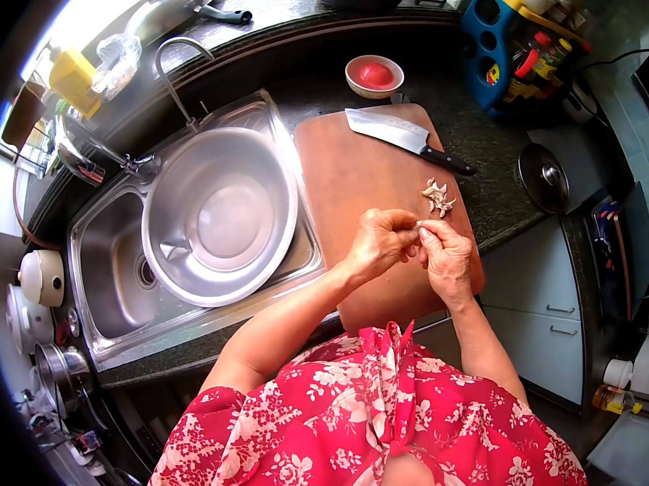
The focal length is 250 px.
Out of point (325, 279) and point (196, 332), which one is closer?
point (325, 279)

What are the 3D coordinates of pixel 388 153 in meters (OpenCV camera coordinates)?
(0.111, -0.160, 0.414)

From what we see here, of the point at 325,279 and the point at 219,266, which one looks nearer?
the point at 325,279

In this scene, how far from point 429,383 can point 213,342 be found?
1.299 feet

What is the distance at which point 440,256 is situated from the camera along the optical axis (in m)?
0.279

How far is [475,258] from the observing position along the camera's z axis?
1.267 feet

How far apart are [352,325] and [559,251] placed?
657 millimetres

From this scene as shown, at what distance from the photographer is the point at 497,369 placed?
0.797 feet

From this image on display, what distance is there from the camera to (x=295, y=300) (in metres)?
0.288

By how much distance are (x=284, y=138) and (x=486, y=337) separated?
0.486 metres

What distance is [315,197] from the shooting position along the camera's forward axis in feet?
1.332

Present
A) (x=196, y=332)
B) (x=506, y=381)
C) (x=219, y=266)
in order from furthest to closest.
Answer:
(x=219, y=266), (x=196, y=332), (x=506, y=381)

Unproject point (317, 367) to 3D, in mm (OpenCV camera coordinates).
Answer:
(-9, 109, 200)

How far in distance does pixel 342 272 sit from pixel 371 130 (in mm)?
283

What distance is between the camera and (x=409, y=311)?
391 mm

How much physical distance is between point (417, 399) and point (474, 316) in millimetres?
149

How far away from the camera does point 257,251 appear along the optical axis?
1.639 ft

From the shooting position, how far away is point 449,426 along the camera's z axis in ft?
0.441

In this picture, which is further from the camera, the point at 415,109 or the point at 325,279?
the point at 415,109

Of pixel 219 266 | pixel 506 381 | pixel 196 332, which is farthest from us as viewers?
pixel 219 266

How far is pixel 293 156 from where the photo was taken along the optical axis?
0.452m

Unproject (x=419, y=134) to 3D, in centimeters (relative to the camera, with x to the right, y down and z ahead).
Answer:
(17.3, -20.6, 41.2)

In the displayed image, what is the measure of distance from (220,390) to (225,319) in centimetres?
23.7
